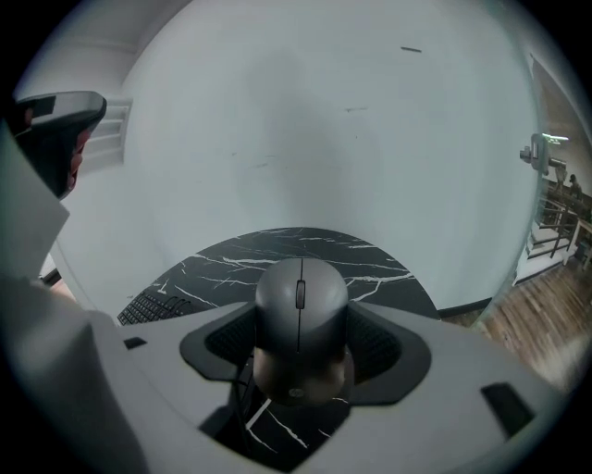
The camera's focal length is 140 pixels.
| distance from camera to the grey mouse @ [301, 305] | 8.8 centimeters. |
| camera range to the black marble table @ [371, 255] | 36.1 centimeters. |
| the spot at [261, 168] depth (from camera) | 54.5 centimeters. |
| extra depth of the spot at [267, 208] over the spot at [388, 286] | 36.5 centimeters. |
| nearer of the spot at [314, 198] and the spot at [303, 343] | The spot at [303, 343]. |
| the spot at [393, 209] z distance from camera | 48.0 centimeters. |
